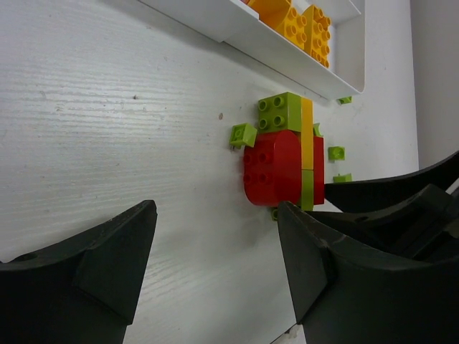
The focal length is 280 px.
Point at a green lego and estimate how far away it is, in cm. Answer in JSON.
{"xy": [280, 111], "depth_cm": 23.4}
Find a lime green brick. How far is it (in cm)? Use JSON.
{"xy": [310, 188], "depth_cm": 24.8}
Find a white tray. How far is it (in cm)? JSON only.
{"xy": [230, 21], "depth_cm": 19.3}
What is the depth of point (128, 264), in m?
0.109
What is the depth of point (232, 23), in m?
0.194
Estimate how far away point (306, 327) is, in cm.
10.0
